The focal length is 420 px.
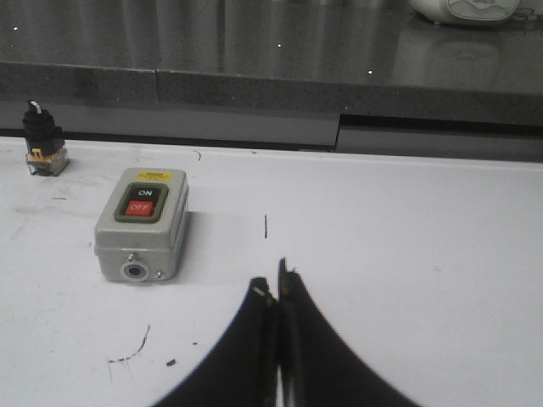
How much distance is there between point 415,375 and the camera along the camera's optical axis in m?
0.276

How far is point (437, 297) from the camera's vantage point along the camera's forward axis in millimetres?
336

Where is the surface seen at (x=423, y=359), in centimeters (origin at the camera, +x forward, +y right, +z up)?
(28.5, 10.5, -11.3)

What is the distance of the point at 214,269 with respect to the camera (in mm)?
348

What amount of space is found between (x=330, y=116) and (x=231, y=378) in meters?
0.481

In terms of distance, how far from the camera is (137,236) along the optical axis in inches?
11.99

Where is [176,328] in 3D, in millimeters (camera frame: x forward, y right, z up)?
(295, -65, -95)

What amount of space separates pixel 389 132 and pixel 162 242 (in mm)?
347

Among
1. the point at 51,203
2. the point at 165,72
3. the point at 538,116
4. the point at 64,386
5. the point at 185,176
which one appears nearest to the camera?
the point at 64,386

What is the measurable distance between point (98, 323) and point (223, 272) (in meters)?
0.099

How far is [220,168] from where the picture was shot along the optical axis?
19.41 inches

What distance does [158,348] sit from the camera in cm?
28.0

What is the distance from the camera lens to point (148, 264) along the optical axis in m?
0.316

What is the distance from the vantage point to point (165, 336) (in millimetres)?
289

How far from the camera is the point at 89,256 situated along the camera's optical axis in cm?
35.0

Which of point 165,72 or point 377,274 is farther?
point 165,72

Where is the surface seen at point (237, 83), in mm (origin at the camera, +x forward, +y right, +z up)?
(486, -37, 128)

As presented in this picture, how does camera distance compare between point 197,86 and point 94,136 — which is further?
point 94,136

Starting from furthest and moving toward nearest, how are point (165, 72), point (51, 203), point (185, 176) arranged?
point (165, 72)
point (51, 203)
point (185, 176)

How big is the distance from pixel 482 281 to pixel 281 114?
28.9 cm

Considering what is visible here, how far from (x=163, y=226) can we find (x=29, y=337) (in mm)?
112

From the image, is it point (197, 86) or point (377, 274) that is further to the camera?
point (197, 86)

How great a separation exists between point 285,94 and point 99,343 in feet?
1.087
